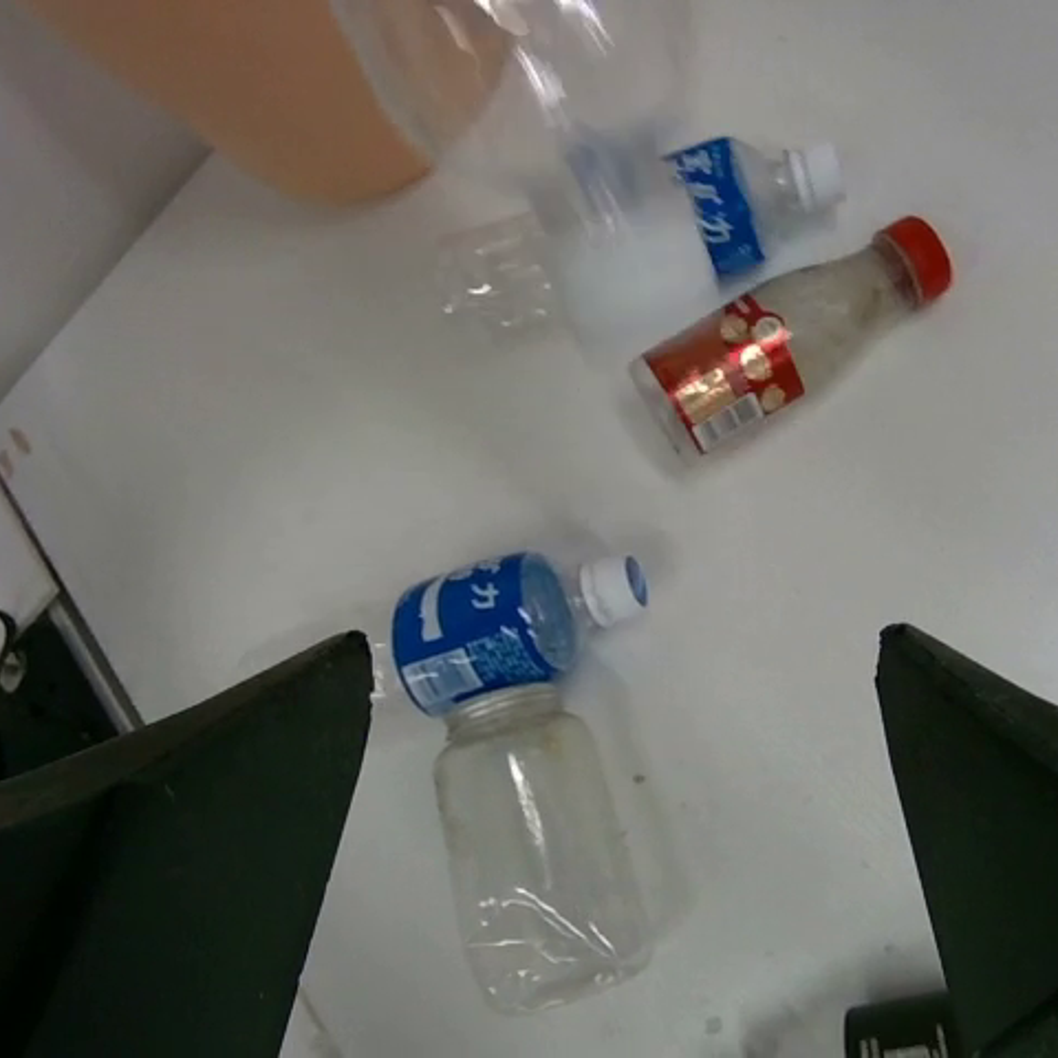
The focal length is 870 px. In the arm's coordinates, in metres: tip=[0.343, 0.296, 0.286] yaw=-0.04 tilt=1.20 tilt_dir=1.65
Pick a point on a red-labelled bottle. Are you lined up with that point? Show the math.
Red-labelled bottle: at (790, 336)
Going straight down, the gripper lands at: (826, 745)
Error right in the image ≈ 0.004 m
Error up in the image ≈ 0.170 m
Image right, in the arm's axes = (cos(yaw), sin(yaw)) = (cos(-0.04), sin(-0.04)) = (0.999, -0.040)
Image up, in the arm's axes = (-sin(yaw), cos(yaw)) = (0.040, 0.999)
Move = error right × image right + error up × image up = 0.004 × (0.999, -0.040) + 0.170 × (0.040, 0.999) = (0.011, 0.170) m
New position = tip + move = (0.343, 0.296) + (0.011, 0.170) = (0.354, 0.466) m
Distance to move = √(0.011² + 0.170²) = 0.170 m
Lined up (within 0.02 m)? 0.170 ≥ 0.02, so no
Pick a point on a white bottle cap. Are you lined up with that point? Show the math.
White bottle cap: at (613, 583)
Going straight down, the gripper lands at: (826, 745)
Error right in the image ≈ -0.083 m
Error up in the image ≈ 0.070 m
Image right, in the arm's axes = (cos(yaw), sin(yaw)) = (cos(-0.04), sin(-0.04)) = (0.999, -0.040)
Image up, in the arm's axes = (-sin(yaw), cos(yaw)) = (0.040, 0.999)
Move = error right × image right + error up × image up = -0.083 × (0.999, -0.040) + 0.070 × (0.040, 0.999) = (-0.080, 0.073) m
New position = tip + move = (0.343, 0.296) + (-0.080, 0.073) = (0.263, 0.369) m
Distance to move = √((-0.080)² + 0.073²) = 0.108 m
Lined up (within 0.02 m)? 0.108 ≥ 0.02, so no
